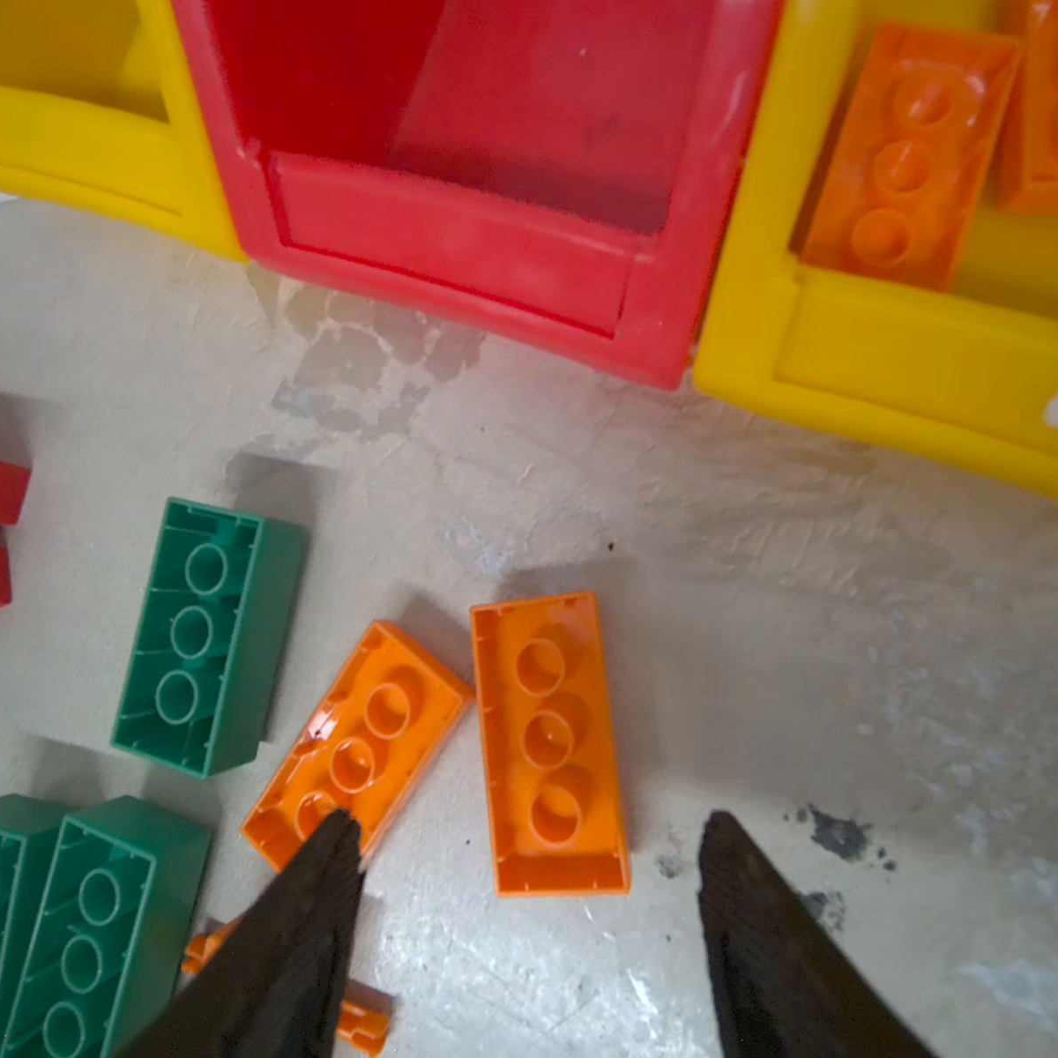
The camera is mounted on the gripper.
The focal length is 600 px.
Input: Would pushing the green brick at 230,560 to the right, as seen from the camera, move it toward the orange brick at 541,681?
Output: Yes.
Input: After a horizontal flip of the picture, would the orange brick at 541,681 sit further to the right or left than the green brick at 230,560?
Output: Left.
